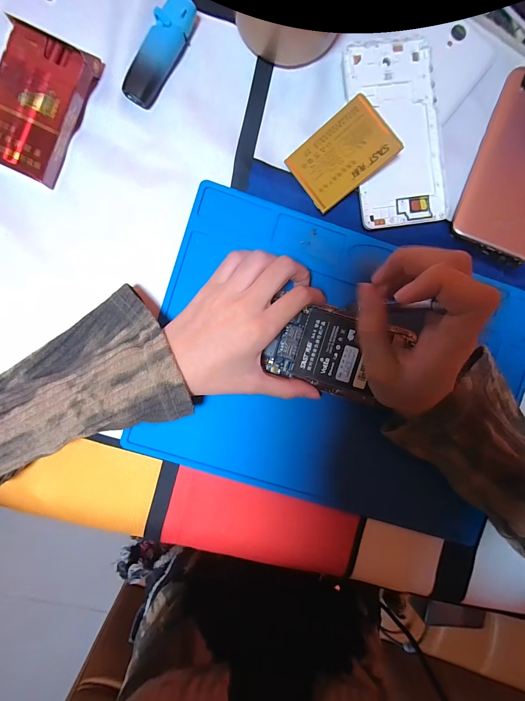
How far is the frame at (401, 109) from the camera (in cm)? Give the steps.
Edge pixels: (383, 39), (404, 226)
Real size: about 15.4 cm
Size in the image = sqrt((404 - 383)^2 + (226 - 39)^2) = 188 px
Focal length: about 290 px
Depth = focal length * real size / size in the image = 290 * 15.4 / 188 = 23.8 cm
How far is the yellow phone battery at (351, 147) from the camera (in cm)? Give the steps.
Edge pixels: (301, 187), (384, 121)
Real size: about 8.4 cm
Size in the image = sqrt((384 - 301)^2 + (187 - 121)^2) = 106 px
Depth = focal length * real size / size in the image = 290 * 8.4 / 106 = 23.0 cm
